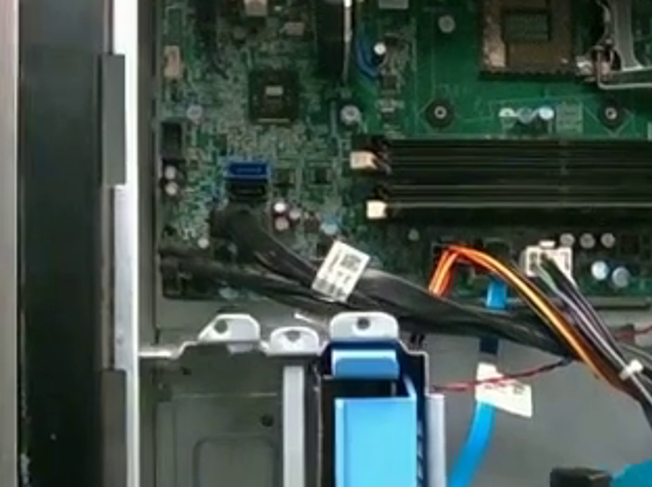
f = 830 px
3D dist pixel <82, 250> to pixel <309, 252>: 166mm
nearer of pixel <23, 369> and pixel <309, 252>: Pixel <23, 369>
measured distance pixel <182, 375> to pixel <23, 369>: 172mm
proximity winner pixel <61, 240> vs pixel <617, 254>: Pixel <61, 240>
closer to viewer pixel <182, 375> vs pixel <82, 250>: Pixel <82, 250>
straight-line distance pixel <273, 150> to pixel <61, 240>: 172mm
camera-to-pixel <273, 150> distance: 357mm
